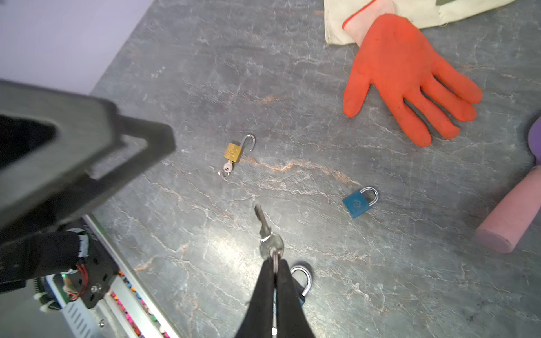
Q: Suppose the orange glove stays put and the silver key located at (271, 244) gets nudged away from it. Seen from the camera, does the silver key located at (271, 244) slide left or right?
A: left
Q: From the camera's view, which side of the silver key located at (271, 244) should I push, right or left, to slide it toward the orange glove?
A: left
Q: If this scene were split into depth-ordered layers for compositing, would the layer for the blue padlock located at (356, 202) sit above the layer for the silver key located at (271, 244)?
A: no
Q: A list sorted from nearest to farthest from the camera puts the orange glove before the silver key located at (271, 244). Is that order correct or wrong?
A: wrong
